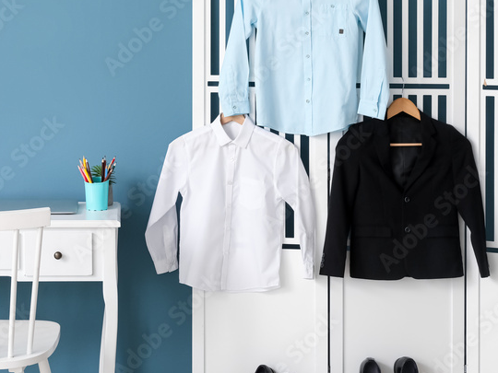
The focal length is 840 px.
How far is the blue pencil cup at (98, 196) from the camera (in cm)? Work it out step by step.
Endpoints: (97, 182), (97, 211)
Physical size ≈ 9.7 cm
Apparent size = 211 − 182 = 29 px
Distance from the camera = focal length × physical size / apparent size = 840 × 9.7 / 29 = 281.0 cm
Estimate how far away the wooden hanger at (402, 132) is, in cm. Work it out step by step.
Endpoints: (403, 97), (403, 146)
Physical size ≈ 17.5 cm
Apparent size = 146 − 97 = 49 px
Distance from the camera = focal length × physical size / apparent size = 840 × 17.5 / 49 = 300.0 cm
